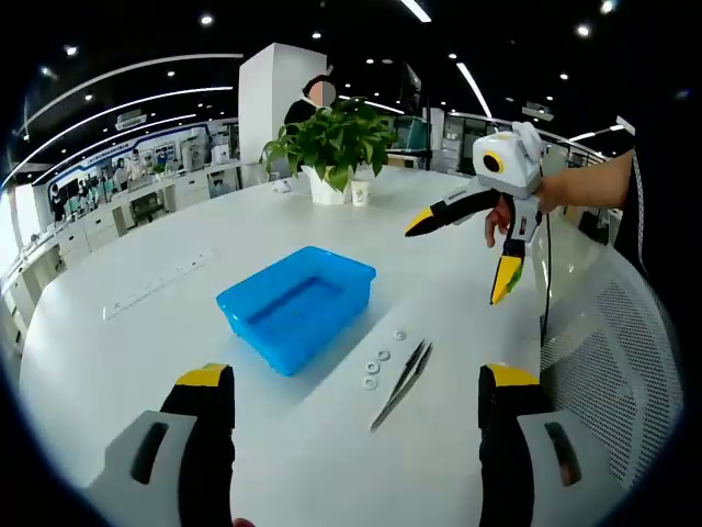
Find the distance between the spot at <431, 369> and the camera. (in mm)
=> Roughly 220 mm.
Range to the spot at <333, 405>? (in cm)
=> Roughly 18.5 cm.
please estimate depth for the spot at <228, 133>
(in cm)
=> Roughly 364.0 cm.
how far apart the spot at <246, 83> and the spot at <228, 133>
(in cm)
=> Roughly 131.2 cm.
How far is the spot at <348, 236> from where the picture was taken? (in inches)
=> Roughly 20.0 in.
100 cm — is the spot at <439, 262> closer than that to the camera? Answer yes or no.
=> Yes.
